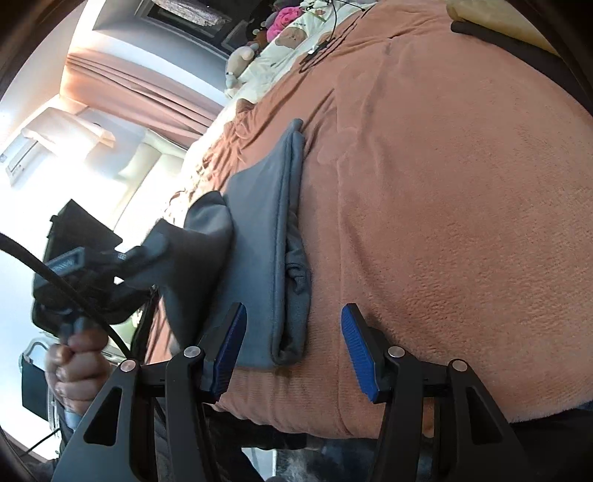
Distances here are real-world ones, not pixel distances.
<question>Give an estimate of the distance between the point at <407, 439> and the point at <174, 378>.</question>
<answer>7.4 cm</answer>
<question>The point at <407, 439>: more than 2 cm from the lens or not? Yes or no?</question>
<answer>yes</answer>
<question>depth of the point at <170, 170></question>
<answer>170.6 cm</answer>
<question>Am I right that the point at <174, 378> is closer to the camera than the point at <366, 346>, or not? Yes or no?</question>
<answer>yes</answer>
<question>How far is the point at <125, 378> from me, looking through this camera?</question>
<answer>5.6 cm</answer>
<question>Please tell me the depth of the point at <206, 362> as seen from the camera.</question>
<answer>7.6 cm</answer>
